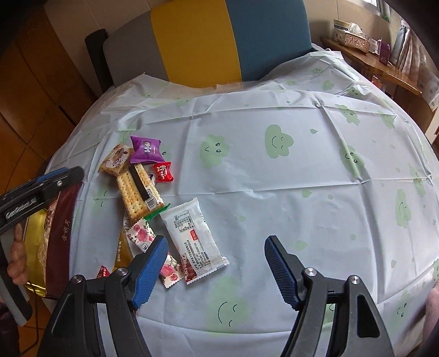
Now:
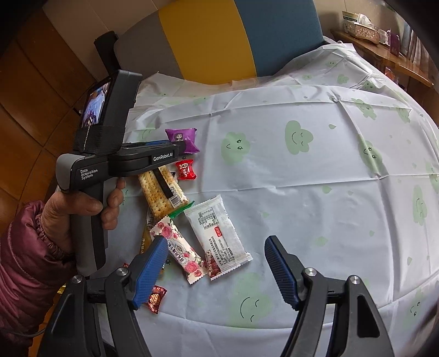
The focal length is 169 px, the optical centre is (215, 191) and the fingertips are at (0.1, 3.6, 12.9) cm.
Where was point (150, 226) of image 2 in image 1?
[126, 228]
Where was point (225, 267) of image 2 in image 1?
[201, 271]
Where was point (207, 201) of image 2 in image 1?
[183, 204]
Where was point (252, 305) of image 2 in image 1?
[230, 310]
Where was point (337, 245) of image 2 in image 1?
[316, 248]
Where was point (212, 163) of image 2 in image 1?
[190, 165]
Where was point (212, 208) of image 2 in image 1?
[188, 211]
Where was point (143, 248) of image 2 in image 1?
[120, 251]
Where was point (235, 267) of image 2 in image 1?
[211, 272]
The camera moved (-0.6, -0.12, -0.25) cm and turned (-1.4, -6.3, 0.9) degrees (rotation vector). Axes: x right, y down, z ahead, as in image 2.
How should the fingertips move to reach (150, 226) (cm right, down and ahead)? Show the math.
In image 1: (126, 228)
Lens distortion: too large to triangulate
Estimated depth ≈ 21.2 cm
Right of the camera ≈ -8.8 cm
Down from the camera ≈ 4.7 cm
Offset = (right, down, depth) - fingertips = (-8.8, 4.7, 21.2) - (0.1, 3.6, 12.9) = (-8.9, 1.1, 8.3) cm
Would the fingertips close on that exact spot? no
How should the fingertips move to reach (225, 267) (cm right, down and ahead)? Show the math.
In image 1: (201, 271)
Lens distortion: small
With the camera's turn undone = (201, 271) rotated by (1.4, 6.3, -0.9) degrees = (221, 266)
Disparity in x = 221 - 225 = -4 px, too small to triangulate
Estimated depth ≈ 16.6 cm
Right of the camera ≈ 1.1 cm
Down from the camera ≈ 8.0 cm
Offset = (right, down, depth) - fingertips = (1.1, 8.0, 16.6) - (0.1, 3.6, 12.9) = (1.0, 4.4, 3.7) cm
Would the fingertips close on that exact spot? no
